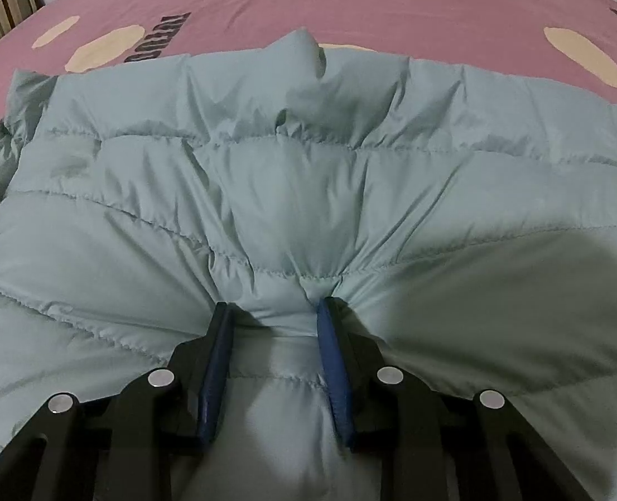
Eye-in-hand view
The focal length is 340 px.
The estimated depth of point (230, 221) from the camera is 12.9 centimetres.
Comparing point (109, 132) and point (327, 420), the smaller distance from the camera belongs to point (327, 420).
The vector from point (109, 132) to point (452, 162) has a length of 17.0 centimetres.
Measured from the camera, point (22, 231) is 13.2 centimetres away.
